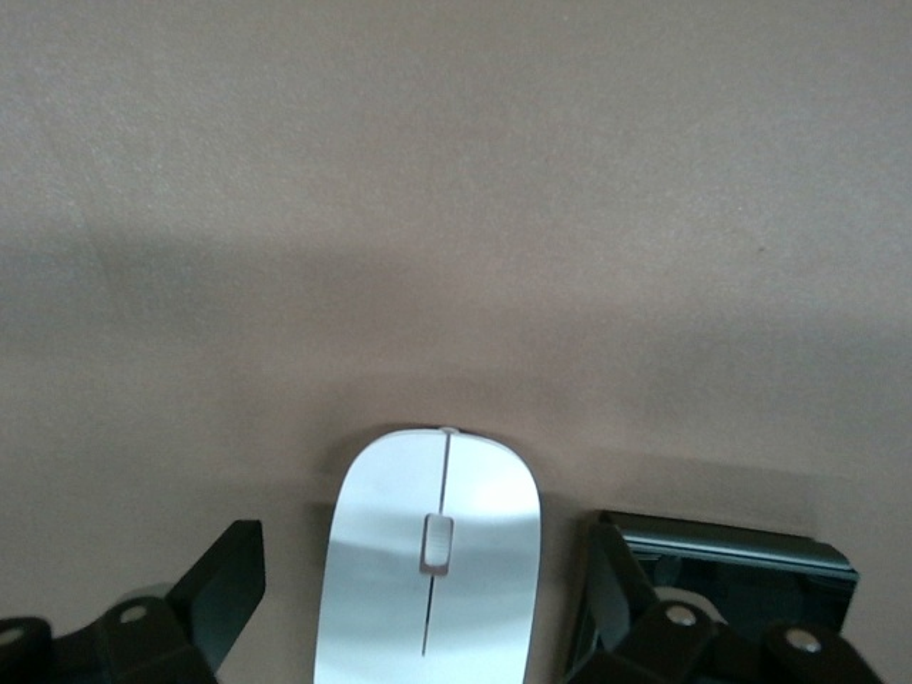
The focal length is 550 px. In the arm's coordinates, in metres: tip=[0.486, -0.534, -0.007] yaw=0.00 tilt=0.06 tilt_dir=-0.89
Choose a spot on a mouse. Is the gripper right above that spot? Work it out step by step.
Mouse: pixel (428, 557)
Where the gripper would land: (425, 556)
Offset right in the picture ≈ 0.002 m
Offset up in the picture ≈ 0.010 m
Picture right, in the arm's axes = (cos(yaw), sin(yaw)) = (cos(0.00), sin(0.00)) = (1.000, 0.000)
Picture up, in the arm's axes = (-sin(yaw), cos(yaw)) = (0.000, 1.000)
Move = offset right × picture right + offset up × picture up = 0.002 × (1.000, 0.000) + 0.010 × (0.000, 1.000) = (0.002, 0.010) m
Goal = tip + move = (0.486, -0.534) + (0.002, 0.010) = (0.488, -0.524) m
Length of the move = √(0.002² + 0.010²) = 0.010 m
Lined up (within 0.02 m)? 0.010 < 0.02, so yes
